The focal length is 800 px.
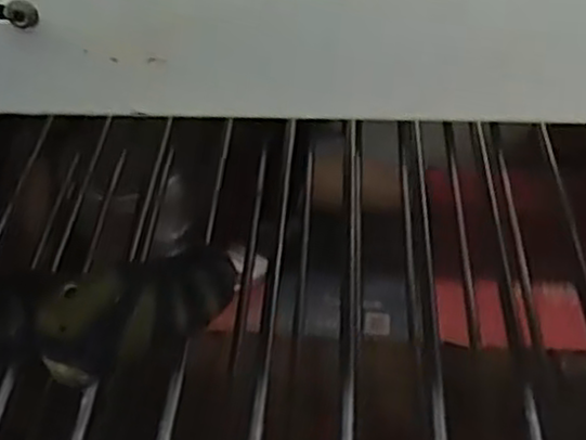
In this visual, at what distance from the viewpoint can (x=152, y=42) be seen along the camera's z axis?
13.22 inches

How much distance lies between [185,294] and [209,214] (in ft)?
0.21

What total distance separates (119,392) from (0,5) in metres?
0.36

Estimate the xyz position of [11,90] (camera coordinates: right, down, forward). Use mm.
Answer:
(-125, -58, 351)

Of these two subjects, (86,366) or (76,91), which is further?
(86,366)

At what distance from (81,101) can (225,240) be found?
29.8 cm

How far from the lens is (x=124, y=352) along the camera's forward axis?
2.032 feet

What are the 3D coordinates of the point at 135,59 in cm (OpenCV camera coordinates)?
(-6.8, -6.9, 34.0)

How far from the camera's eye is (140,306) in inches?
24.60

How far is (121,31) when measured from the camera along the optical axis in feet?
1.08

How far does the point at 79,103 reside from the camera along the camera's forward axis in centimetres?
36.0

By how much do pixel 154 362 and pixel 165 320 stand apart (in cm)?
3.3

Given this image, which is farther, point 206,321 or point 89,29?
point 206,321

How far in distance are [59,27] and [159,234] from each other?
0.31 meters

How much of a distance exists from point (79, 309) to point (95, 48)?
0.30 metres

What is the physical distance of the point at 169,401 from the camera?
24.04 inches

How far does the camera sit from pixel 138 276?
2.042 feet

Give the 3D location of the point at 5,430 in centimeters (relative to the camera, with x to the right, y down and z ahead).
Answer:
(-21.3, 15.5, 60.9)

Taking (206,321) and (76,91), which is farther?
(206,321)

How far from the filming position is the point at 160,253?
2.061 ft

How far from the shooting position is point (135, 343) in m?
0.62
